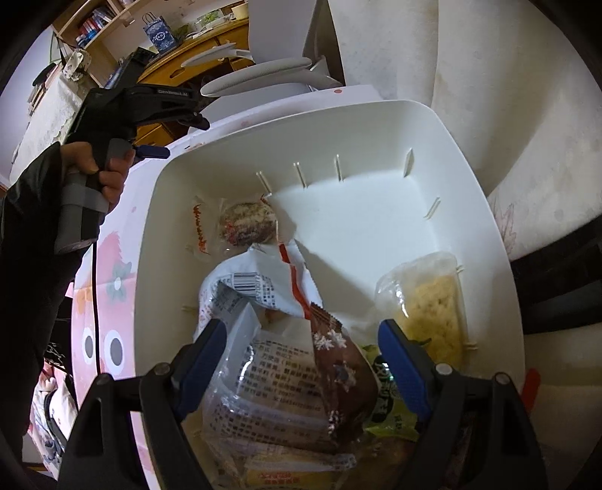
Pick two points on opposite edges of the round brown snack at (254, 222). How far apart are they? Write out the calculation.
True span ≈ 5.2 cm
Endpoints: (219, 230), (275, 218)
Span in pixels = √((275 − 219)² + (230 − 218)²) = 57 px
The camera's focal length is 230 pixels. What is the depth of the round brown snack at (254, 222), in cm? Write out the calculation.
Distance = focal length × true span / span in pixels = 230 × 5.2 / 57 = 21.0 cm
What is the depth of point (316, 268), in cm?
20.5
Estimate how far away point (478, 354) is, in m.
0.118
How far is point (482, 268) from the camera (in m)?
0.115
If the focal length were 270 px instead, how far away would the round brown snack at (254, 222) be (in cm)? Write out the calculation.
Distance = focal length × true span / span in pixels = 270 × 5.2 / 57 = 24.6 cm
